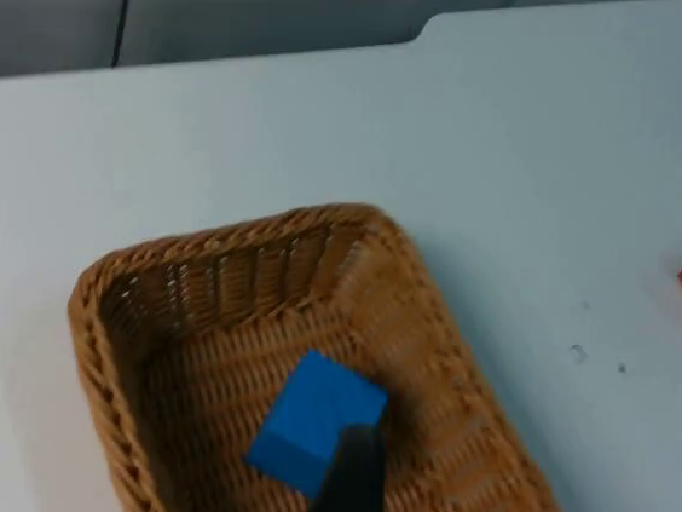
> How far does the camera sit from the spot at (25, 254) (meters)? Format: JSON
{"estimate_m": 0.421}
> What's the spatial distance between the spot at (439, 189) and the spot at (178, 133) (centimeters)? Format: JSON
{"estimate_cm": 19.4}
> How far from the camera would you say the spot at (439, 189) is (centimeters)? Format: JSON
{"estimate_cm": 55.5}
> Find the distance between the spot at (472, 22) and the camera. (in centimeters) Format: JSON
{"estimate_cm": 67.7}
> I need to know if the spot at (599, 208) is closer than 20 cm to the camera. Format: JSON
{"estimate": false}
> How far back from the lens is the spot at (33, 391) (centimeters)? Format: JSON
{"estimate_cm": 38.6}
